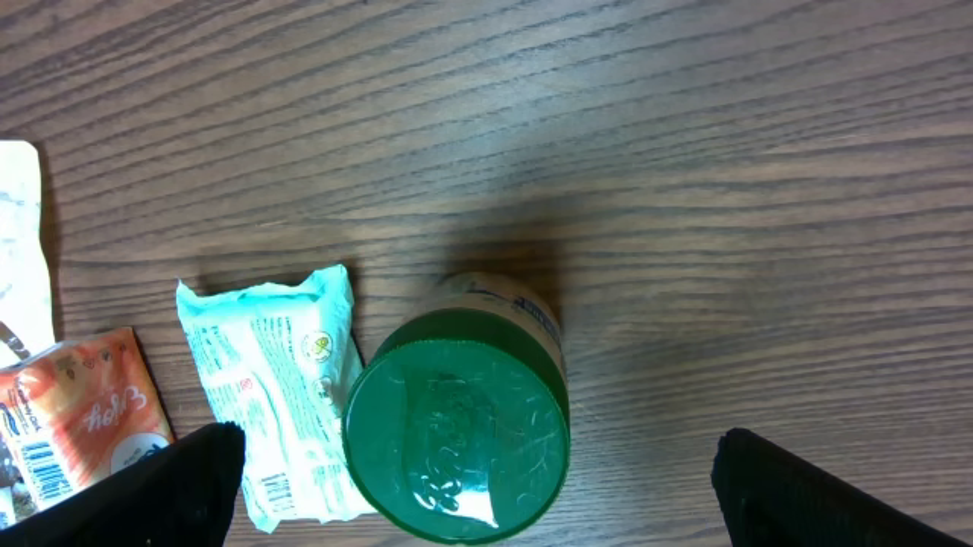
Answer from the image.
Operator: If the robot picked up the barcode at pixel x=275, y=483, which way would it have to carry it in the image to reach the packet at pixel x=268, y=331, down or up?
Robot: up
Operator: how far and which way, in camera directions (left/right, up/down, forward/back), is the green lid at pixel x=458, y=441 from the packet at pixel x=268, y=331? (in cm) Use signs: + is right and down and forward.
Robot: 8.0, 2.1, -6.5
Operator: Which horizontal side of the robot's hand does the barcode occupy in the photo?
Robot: left
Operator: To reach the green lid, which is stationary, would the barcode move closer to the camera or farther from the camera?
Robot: closer
